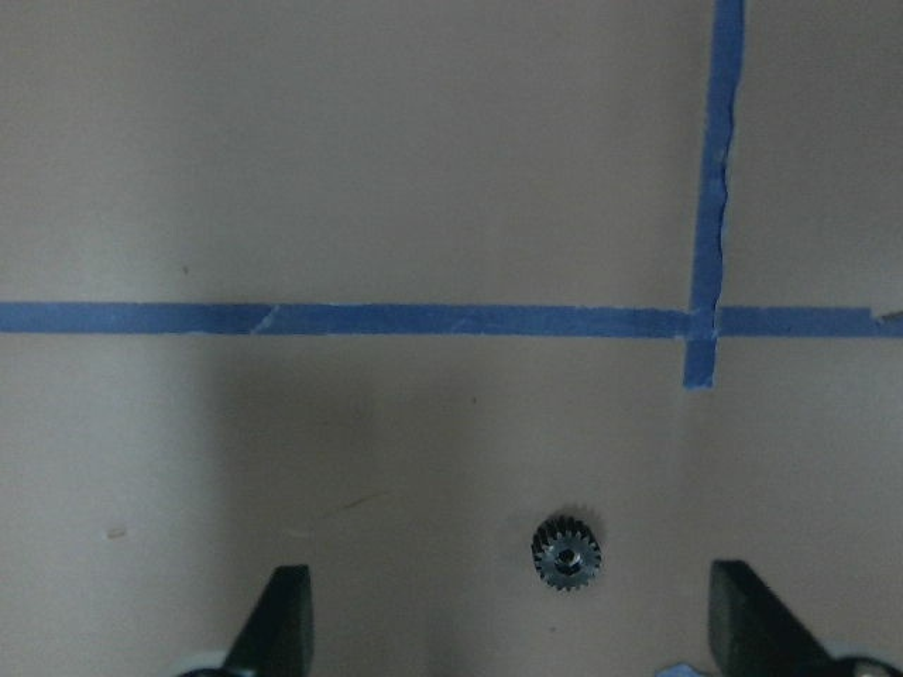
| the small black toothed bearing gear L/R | Right |
